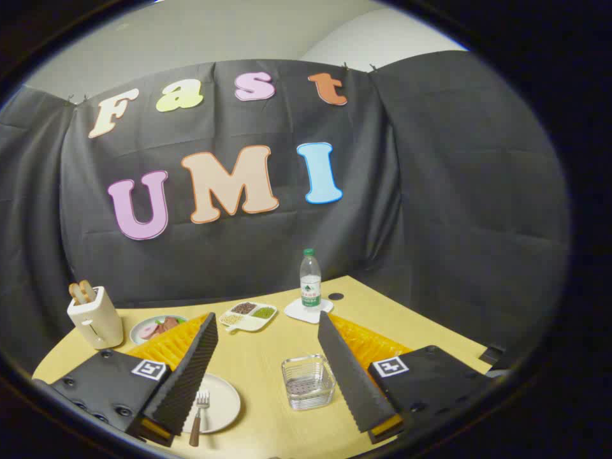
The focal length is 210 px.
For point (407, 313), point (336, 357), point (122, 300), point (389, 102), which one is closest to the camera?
point (336, 357)

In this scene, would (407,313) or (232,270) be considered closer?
(407,313)

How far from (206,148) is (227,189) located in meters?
0.238

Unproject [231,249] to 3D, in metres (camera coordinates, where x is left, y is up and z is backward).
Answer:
(0.312, -0.096, -0.831)

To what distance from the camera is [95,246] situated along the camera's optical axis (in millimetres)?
604

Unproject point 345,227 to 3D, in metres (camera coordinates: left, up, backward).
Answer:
(-0.183, 0.013, -0.942)

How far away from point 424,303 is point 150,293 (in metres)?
1.350

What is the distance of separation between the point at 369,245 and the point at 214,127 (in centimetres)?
96.5

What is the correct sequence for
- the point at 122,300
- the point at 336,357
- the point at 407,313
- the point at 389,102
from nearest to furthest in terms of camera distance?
the point at 336,357, the point at 407,313, the point at 122,300, the point at 389,102

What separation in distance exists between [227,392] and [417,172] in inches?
45.69

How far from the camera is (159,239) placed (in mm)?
725

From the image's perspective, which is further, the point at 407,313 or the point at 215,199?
the point at 215,199

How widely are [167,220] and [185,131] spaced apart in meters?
0.477

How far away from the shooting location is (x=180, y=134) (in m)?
0.722

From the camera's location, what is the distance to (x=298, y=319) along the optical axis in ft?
1.895

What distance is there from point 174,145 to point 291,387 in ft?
3.452

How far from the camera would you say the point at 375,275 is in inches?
41.12

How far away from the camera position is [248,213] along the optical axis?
0.846 meters

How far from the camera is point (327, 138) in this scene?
0.933 meters

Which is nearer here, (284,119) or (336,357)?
(336,357)

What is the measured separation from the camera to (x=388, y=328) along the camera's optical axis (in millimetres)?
486

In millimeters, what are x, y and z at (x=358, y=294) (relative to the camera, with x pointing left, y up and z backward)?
(-207, -276, -744)

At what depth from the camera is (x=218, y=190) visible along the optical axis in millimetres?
801
